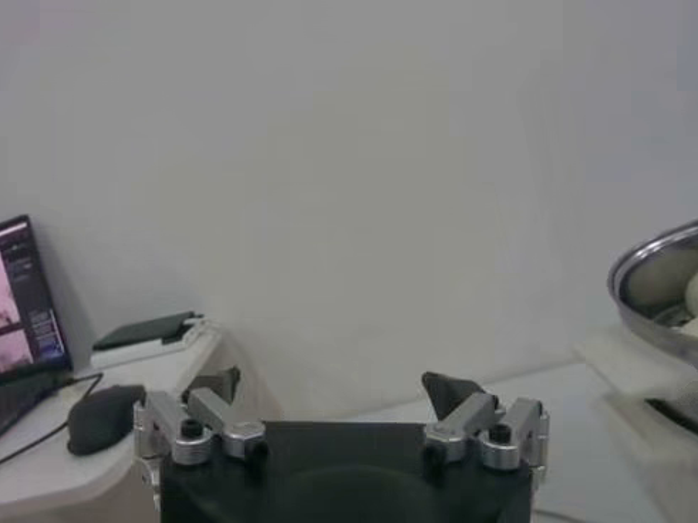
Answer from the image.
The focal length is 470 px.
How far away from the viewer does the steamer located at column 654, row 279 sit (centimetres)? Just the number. 45
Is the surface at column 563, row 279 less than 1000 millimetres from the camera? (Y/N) Y
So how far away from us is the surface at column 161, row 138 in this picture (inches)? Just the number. 26
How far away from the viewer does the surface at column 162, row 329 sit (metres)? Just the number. 0.66
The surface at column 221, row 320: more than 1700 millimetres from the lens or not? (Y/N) N
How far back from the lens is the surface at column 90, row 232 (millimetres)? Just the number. 692
